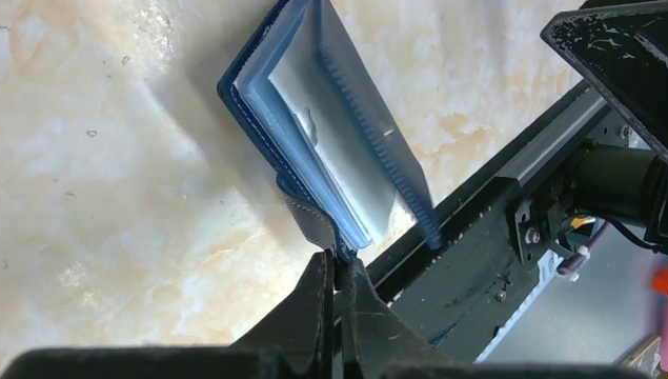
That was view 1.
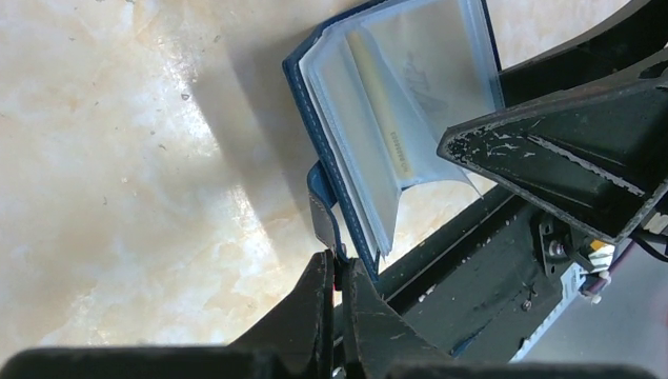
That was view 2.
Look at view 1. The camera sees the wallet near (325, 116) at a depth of 6 in.
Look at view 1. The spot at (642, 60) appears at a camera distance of 7 in.
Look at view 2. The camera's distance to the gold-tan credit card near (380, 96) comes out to 9 in.
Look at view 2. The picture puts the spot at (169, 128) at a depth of 7 in.
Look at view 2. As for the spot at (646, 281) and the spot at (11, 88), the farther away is the spot at (646, 281).
